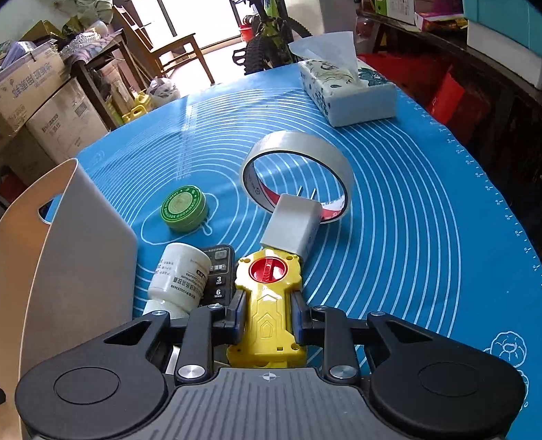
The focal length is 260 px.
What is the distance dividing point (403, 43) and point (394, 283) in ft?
3.693

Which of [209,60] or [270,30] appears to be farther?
[209,60]

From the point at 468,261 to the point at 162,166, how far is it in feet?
1.206

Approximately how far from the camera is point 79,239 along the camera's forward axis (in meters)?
0.147

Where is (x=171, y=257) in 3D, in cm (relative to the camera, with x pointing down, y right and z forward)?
(2.4, -6.6, 16.0)

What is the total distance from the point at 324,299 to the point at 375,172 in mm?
136

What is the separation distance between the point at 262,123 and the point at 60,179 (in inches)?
10.06

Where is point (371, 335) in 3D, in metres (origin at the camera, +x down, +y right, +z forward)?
(0.039, 0.035, 0.078)

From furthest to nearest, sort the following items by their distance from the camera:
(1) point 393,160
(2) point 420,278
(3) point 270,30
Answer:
(3) point 270,30 > (1) point 393,160 > (2) point 420,278

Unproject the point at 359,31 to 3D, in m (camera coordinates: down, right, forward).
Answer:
(-0.896, 0.412, 0.916)

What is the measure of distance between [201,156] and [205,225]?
11.7 centimetres

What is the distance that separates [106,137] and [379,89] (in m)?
0.540

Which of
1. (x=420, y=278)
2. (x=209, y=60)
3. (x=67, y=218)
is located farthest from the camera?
(x=209, y=60)

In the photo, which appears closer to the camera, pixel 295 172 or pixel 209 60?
pixel 295 172

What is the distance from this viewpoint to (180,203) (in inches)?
9.56

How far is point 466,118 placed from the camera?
1.765 feet

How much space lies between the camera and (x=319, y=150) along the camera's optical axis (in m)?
0.158

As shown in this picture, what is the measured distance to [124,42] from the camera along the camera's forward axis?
118.9 centimetres

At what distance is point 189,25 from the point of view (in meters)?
2.121

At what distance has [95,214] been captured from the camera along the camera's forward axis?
0.173 m

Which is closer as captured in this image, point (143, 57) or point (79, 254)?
point (79, 254)

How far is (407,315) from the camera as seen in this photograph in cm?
15.3

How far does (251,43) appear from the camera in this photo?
1.722ft
